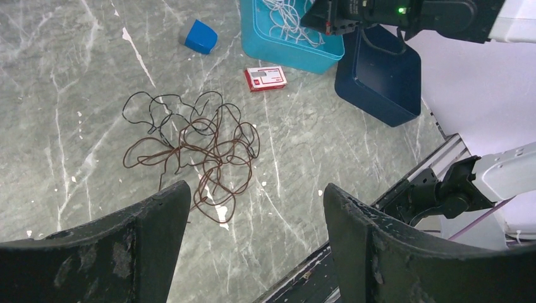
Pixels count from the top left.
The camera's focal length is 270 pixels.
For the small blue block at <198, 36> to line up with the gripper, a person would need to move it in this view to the right.
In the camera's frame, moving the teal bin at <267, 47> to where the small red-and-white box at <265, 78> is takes 0.1 inches to the left, 2.0 inches down and 0.2 inches forward.
